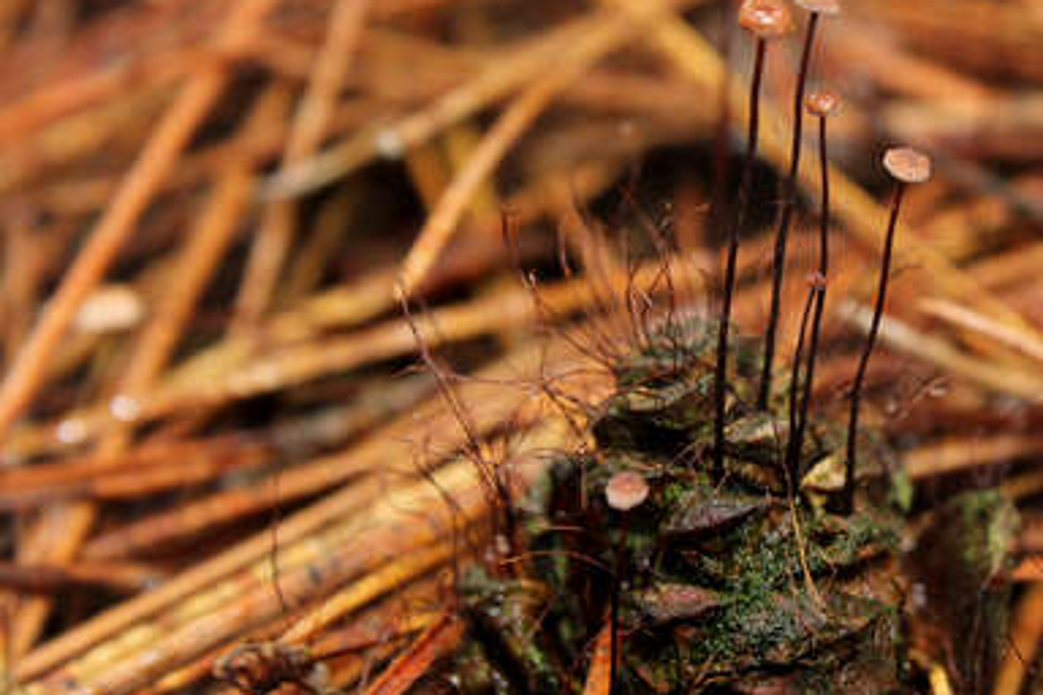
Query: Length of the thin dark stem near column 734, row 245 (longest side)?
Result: 2.2 cm
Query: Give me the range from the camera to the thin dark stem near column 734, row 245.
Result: 8.1 cm
